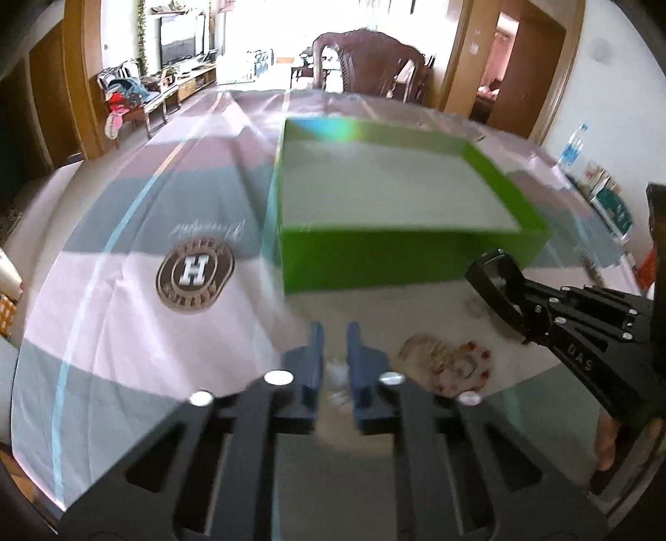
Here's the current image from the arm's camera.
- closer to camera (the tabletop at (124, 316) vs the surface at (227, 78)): The tabletop at (124, 316)
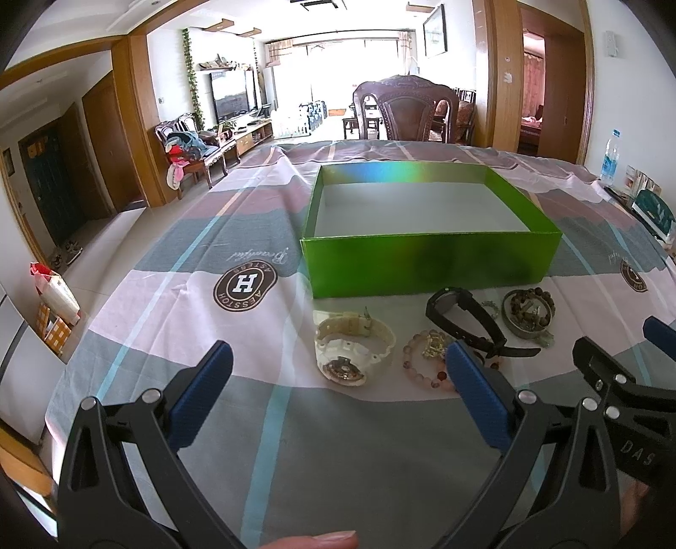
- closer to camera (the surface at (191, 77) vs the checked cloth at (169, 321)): The checked cloth at (169, 321)
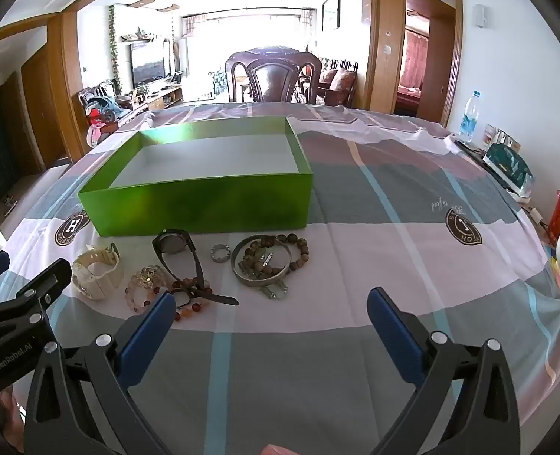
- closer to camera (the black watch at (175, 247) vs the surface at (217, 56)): The black watch at (175, 247)
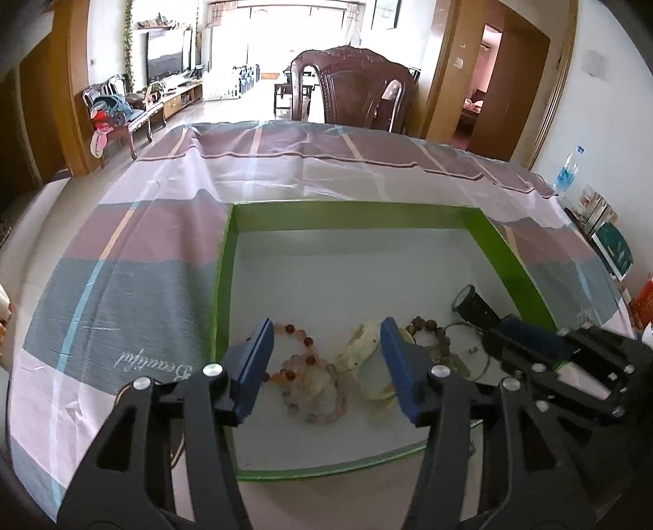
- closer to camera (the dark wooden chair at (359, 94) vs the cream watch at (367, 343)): The cream watch
